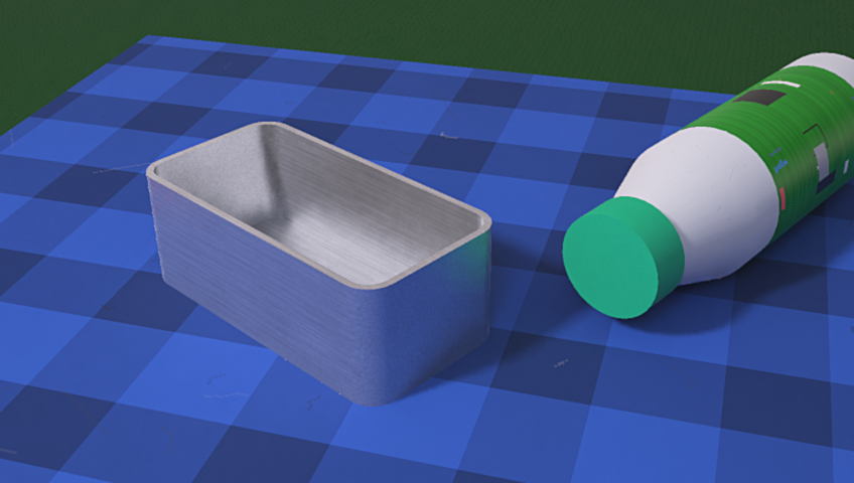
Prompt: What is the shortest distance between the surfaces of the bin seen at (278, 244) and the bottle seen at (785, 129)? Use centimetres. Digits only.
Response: 2.2

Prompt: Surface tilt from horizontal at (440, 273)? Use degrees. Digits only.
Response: 90

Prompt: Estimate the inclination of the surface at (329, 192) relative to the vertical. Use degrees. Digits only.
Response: 0

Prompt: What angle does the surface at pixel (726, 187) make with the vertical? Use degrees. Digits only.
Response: 46

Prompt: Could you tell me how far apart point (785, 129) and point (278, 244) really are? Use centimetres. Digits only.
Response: 15.1

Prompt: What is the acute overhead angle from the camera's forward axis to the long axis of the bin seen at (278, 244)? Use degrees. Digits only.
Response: 46

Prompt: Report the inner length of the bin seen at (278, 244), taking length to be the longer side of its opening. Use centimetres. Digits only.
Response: 9.1

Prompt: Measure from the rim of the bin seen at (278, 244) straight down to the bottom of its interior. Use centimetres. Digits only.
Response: 3.3

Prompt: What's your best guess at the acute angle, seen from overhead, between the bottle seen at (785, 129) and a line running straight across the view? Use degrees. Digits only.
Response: 47

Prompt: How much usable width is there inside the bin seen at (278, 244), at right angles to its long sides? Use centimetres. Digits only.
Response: 4.4

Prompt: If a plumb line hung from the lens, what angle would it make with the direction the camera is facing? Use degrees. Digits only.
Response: 59

